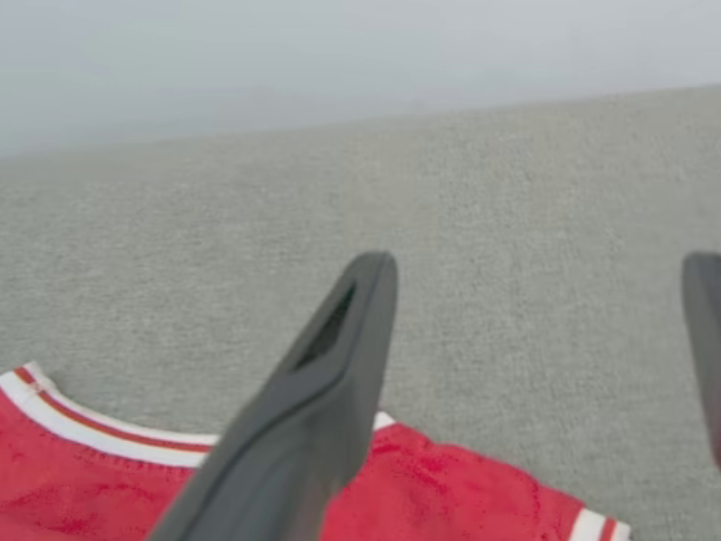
<question>camera to the point at (295, 210) distance pls
(Unit: centimetres)</question>
<answer>~38.1 cm.</answer>
<question>depth from camera for the point at (479, 317)
(Unit: centimetres)</question>
<answer>~29.7 cm.</answer>
<question>Quick one: depth of the point at (392, 84) in centimetres?</question>
<answer>~62.5 cm.</answer>
<question>Okay, the point at (618, 484) versus the point at (429, 83): which one's closer to the camera?</question>
<answer>The point at (618, 484).</answer>
